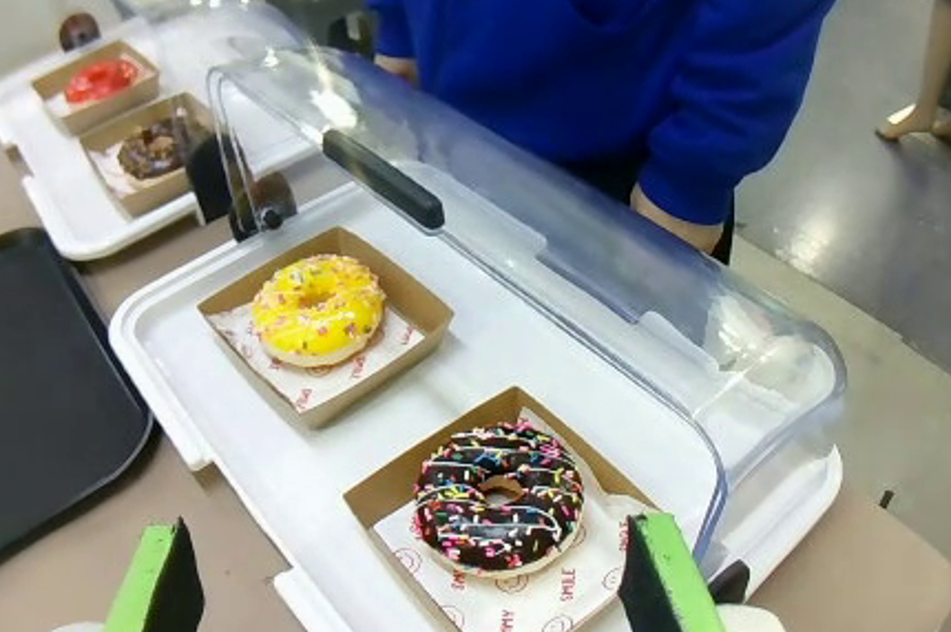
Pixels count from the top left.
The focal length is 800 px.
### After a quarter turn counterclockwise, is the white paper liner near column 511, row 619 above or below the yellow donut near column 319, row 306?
Above

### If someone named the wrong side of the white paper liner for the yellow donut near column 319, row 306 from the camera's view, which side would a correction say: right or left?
Left

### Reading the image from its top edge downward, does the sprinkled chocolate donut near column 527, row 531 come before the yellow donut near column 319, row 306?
No

